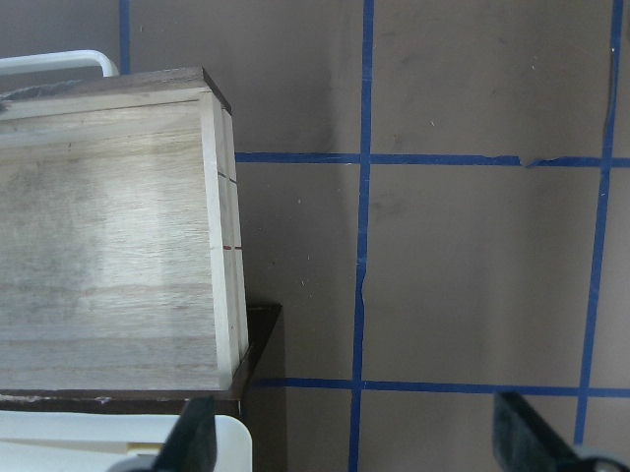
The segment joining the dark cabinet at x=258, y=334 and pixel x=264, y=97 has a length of 23.3 centimetres.
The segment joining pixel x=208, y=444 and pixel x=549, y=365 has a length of 44.5 centimetres.
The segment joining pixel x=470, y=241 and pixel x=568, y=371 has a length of 17.4 centimetres.
